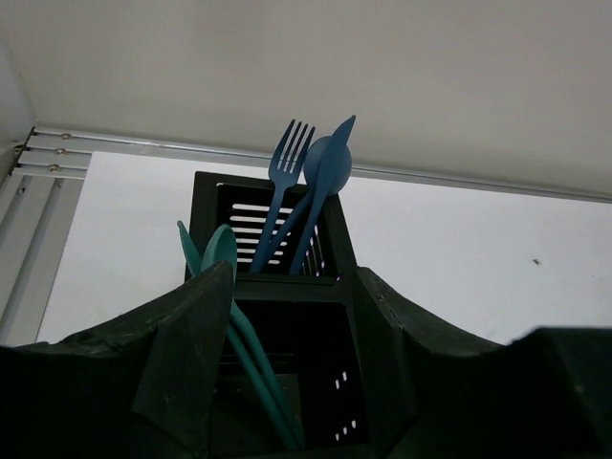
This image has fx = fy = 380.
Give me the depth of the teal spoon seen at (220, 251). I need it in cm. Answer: approx. 17.5 centimetres
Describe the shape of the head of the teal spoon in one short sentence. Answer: The head of the teal spoon is a rounded oval.
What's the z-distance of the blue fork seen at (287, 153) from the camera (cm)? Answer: approx. 26.3 centimetres
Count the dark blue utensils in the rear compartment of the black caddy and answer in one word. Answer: Three
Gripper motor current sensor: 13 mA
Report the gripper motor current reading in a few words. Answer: 13 mA
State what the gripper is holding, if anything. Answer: The gripper's fingers are apart and do not appear to be holding anything.
